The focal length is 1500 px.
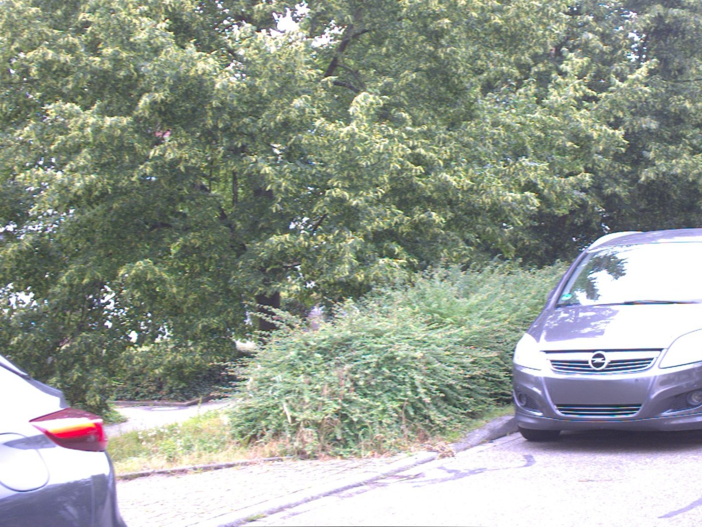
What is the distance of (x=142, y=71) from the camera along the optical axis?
1425cm

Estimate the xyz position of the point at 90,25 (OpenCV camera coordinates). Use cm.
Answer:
(-256, -232, 1473)

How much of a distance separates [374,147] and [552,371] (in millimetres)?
3693

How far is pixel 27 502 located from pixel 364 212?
1071 centimetres

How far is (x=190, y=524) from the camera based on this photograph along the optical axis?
8669 mm

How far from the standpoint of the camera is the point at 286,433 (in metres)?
11.6

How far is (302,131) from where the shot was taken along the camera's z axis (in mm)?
14680

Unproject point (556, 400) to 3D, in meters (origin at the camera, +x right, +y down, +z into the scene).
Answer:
(1.48, 0.98, 10.80)

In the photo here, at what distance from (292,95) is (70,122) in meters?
2.10

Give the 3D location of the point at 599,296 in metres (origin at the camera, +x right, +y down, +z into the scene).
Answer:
(2.15, 0.28, 13.00)

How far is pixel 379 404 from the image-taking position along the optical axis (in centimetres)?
1160

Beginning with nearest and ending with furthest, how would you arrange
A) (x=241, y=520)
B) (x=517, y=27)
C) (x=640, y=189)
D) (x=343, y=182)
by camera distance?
1. (x=241, y=520)
2. (x=343, y=182)
3. (x=517, y=27)
4. (x=640, y=189)

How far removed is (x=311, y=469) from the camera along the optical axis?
10.8m

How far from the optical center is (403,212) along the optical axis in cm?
1466

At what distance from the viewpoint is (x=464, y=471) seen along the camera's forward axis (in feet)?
34.5

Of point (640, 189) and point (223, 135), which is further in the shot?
point (640, 189)

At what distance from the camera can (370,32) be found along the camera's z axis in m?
16.9

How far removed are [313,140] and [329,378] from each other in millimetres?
3265

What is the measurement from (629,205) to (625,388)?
530 inches

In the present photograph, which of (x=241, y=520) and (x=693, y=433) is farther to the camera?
(x=693, y=433)

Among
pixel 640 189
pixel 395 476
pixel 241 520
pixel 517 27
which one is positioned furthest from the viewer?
pixel 640 189

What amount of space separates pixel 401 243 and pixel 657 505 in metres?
7.03

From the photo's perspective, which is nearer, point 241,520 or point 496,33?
point 241,520
